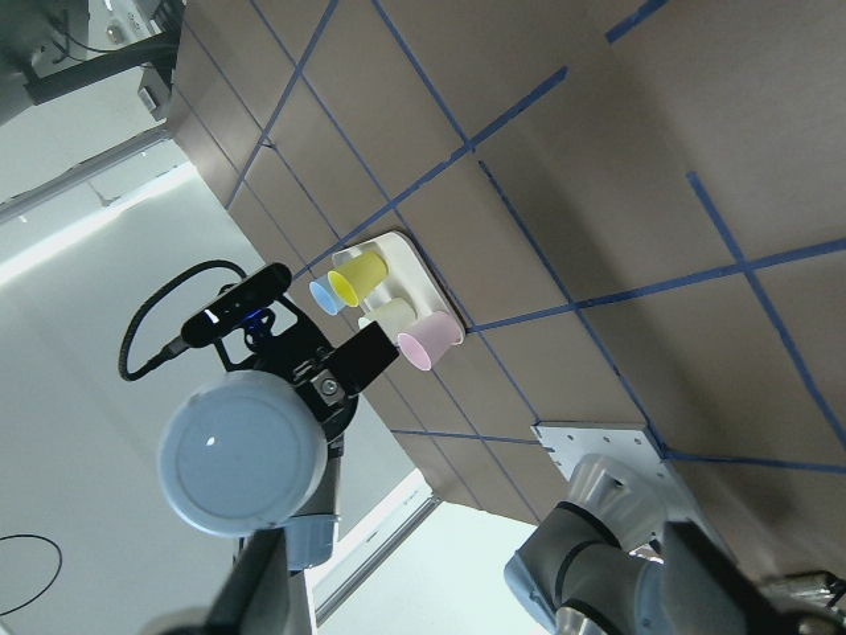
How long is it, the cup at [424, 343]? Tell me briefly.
Measured along its longest side, the cup at [424, 343] is about 10.1 cm.

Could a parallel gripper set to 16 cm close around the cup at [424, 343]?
yes

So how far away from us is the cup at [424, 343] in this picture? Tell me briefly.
Measured from the camera, the cup at [424, 343] is 98.1 cm away.

